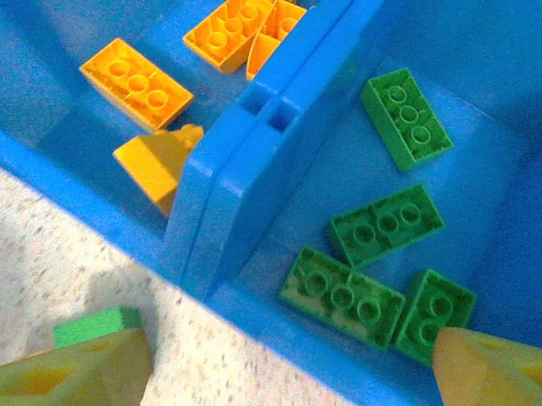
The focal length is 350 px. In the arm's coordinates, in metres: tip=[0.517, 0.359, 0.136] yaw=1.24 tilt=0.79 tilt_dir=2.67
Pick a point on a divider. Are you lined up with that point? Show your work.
Divider: pixel (241, 170)
Where the gripper would land, going straight down: (272, 342)
Offset right in the picture: about -0.014 m
Offset up in the picture: about 0.051 m
Picture right, in the arm's axes = (cos(yaw), sin(yaw)) = (cos(1.24), sin(1.24)) = (0.325, 0.946)
Picture up, in the arm's axes = (-sin(yaw), cos(yaw)) = (-0.946, 0.325)
Move = offset right * picture right + offset up * picture up = -0.014 * (0.325, 0.946) + 0.051 * (-0.946, 0.325) = (-0.053, 0.003) m
New position = tip + move = (0.517, 0.359) + (-0.053, 0.003) = (0.464, 0.362) m
Length of the move = sqrt((-0.053)^2 + 0.003^2) = 0.053 m
Lined up (within 0.02 m)? 0.053 >= 0.02, so no
